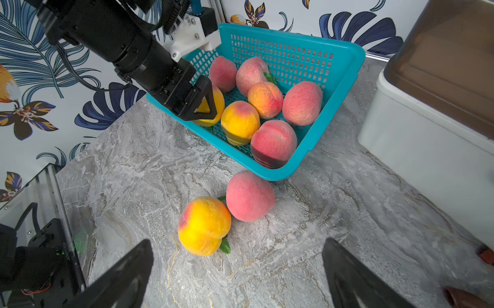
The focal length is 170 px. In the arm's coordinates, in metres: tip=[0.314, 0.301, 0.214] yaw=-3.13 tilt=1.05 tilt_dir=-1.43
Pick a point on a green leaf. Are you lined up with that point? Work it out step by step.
Green leaf: pixel (225, 248)
Spot straight below the gripper: (270, 261)
Error right in the picture: about -0.071 m
Error up in the picture: about 0.018 m
Picture right, in the arm's axes = (cos(yaw), sin(yaw)) = (cos(-3.13), sin(-3.13)) = (-1.000, -0.012)
Picture up, in the arm's axes = (-sin(yaw), cos(yaw)) = (0.012, -1.000)
Move = error right * picture right + error up * picture up = -0.071 * (-1.000, -0.012) + 0.018 * (0.012, -1.000) = (0.071, -0.017) m
New position = tip + move = (0.314, 0.301) + (0.071, -0.017) = (0.385, 0.284) m
Distance to move = sqrt(0.071^2 + (-0.017)^2) = 0.073 m
Lined up (within 0.02 m)? 0.073 >= 0.02, so no
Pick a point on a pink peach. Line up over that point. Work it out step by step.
Pink peach: pixel (253, 68)
Spot straight below the gripper: (270, 261)
Error right in the picture: about 0.000 m
Error up in the picture: about 0.328 m
Picture right, in the arm's axes = (cos(yaw), sin(yaw)) = (cos(-3.13), sin(-3.13)) = (-1.000, -0.012)
Picture up, in the arm's axes = (-sin(yaw), cos(yaw)) = (0.012, -1.000)
Move = error right * picture right + error up * picture up = 0.000 * (-1.000, -0.012) + 0.328 * (0.012, -1.000) = (0.004, -0.328) m
New position = tip + move = (0.314, 0.301) + (0.004, -0.328) = (0.318, -0.027) m
Distance to move = sqrt(0.004^2 + (-0.328)^2) = 0.328 m
Already lined up (within 0.02 m)? 0.328 >= 0.02, so no
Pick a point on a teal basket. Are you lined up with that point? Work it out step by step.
Teal basket: pixel (323, 61)
Spot straight below the gripper: (270, 261)
Error right in the picture: about 0.132 m
Error up in the picture: about 0.296 m
Picture right, in the arm's axes = (cos(yaw), sin(yaw)) = (cos(-3.13), sin(-3.13)) = (-1.000, -0.012)
Picture up, in the arm's axes = (-sin(yaw), cos(yaw)) = (0.012, -1.000)
Move = error right * picture right + error up * picture up = 0.132 * (-1.000, -0.012) + 0.296 * (0.012, -1.000) = (-0.128, -0.298) m
New position = tip + move = (0.314, 0.301) + (-0.128, -0.298) = (0.186, 0.003) m
Distance to move = sqrt((-0.128)^2 + (-0.298)^2) = 0.324 m
Lined up (within 0.02 m)? 0.324 >= 0.02, so no
